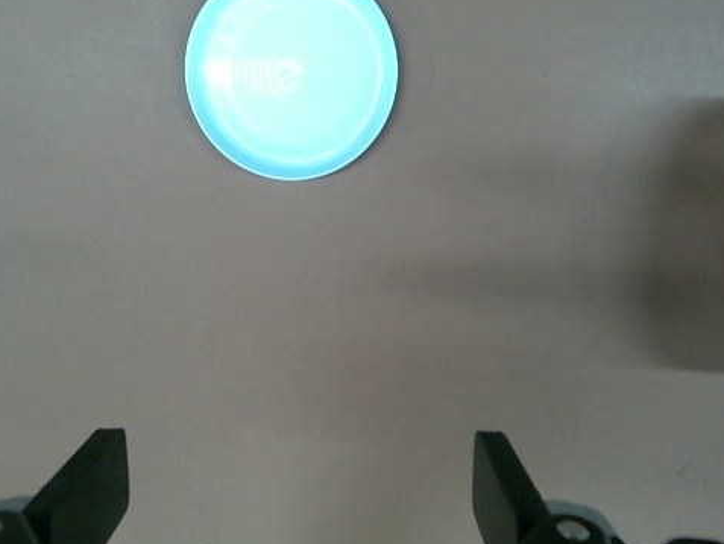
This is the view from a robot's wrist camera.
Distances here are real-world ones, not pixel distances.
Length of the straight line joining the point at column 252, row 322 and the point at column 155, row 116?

The straight-line distance between the point at column 252, row 322 and the point at column 155, row 116 is 21.6 cm.

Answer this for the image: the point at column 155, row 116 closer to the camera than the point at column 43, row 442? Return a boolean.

true

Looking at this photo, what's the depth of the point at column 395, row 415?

From the viewpoint of this photo, the point at column 395, row 415 is 60.5 cm away.

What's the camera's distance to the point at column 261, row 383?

In camera coordinates, the point at column 261, row 383 has a depth of 59.6 cm.

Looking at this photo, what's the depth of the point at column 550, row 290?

Along the camera's viewing axis, the point at column 550, row 290 is 56.9 cm out.

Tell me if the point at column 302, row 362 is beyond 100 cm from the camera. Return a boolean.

false

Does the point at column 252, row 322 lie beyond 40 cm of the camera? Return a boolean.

true

